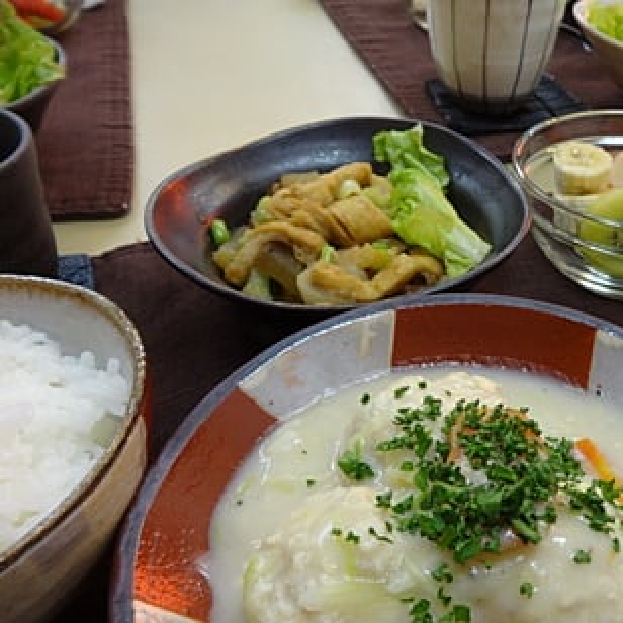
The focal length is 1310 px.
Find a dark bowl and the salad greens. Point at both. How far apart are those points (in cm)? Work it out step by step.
Dark bowl: at (320, 150), depth: about 59.9 cm
Salad greens: at (425, 201), depth: about 55.7 cm
Difference across the image: about 5.8 cm
Depth difference = 59.9 - 55.7 = 4.2 cm
Total distance = sqrt(difference across the image^2 + depth difference^2) = sqrt(5.8^2 + 4.2^2) = 7.2 cm
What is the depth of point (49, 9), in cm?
73.0
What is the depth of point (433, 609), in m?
0.39
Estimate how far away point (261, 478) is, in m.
0.44
